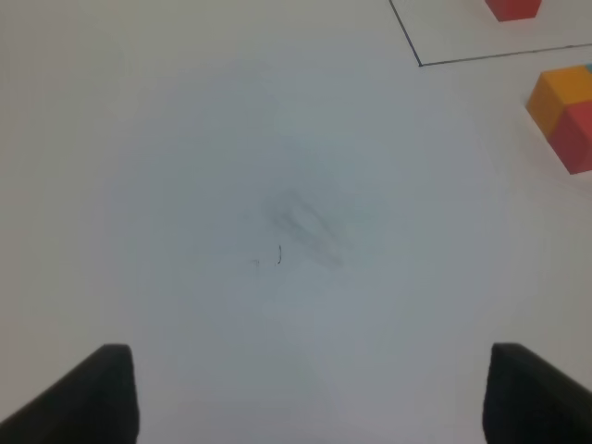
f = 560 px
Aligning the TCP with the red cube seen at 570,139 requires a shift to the right.
